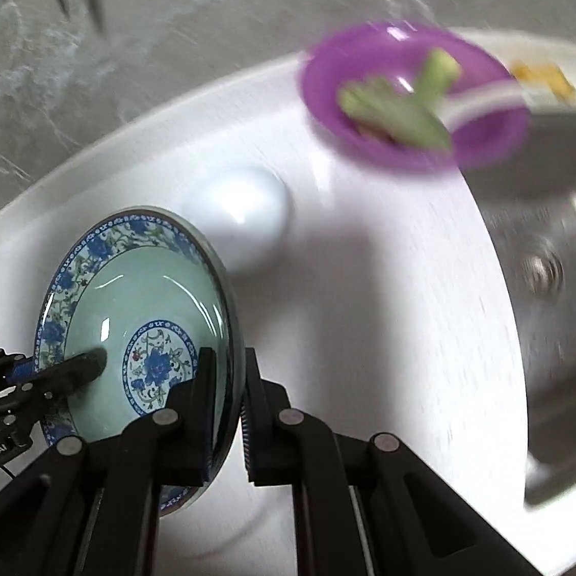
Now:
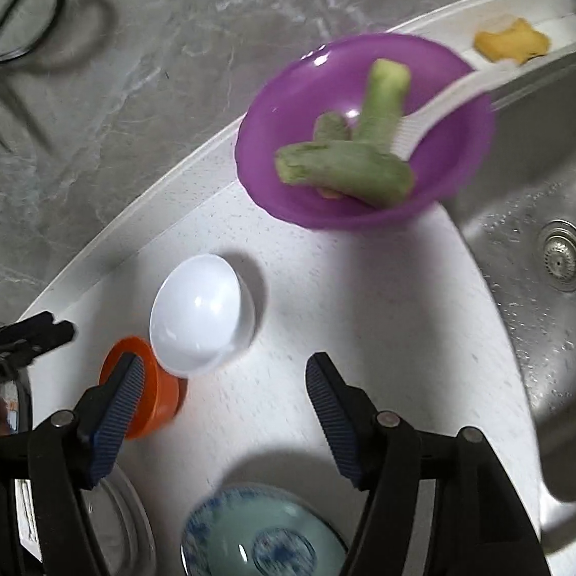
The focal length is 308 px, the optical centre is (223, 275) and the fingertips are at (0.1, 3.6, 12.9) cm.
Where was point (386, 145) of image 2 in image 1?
[433, 111]
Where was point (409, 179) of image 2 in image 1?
[450, 142]
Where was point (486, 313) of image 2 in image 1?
[493, 275]
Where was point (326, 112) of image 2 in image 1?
[381, 74]
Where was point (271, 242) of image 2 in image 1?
[304, 168]
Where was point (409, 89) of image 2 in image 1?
[458, 81]
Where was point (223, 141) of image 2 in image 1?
[274, 70]
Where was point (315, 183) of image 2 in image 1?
[369, 118]
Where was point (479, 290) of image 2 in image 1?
[488, 253]
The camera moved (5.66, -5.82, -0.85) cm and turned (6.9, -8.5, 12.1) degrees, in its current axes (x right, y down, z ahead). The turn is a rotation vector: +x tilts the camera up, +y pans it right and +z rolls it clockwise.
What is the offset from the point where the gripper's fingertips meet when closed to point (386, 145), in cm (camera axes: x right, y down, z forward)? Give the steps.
Match in image 1: (433, 111)
Lens distortion: too large to triangulate
Depth by eye ≈ 20.0 cm
Right of the camera ≈ 12.7 cm
Down from the camera ≈ -10.2 cm
Offset = (right, down, depth) − fingertips = (12.7, -10.2, 20.0) − (0.1, 3.6, 12.9) = (12.6, -13.8, 7.1) cm
Would the fingertips close on that exact spot? no
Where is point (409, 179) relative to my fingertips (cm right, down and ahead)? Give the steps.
Match in image 1: (450, 142)
Lens distortion: too large to triangulate
Depth by eye ≈ 17.7 cm
Right of the camera ≈ 12.8 cm
Down from the camera ≈ -6.6 cm
Offset = (right, down, depth) − fingertips = (12.8, -6.6, 17.7) − (0.1, 3.6, 12.9) = (12.7, -10.2, 4.8) cm
Would the fingertips close on that exact spot? no
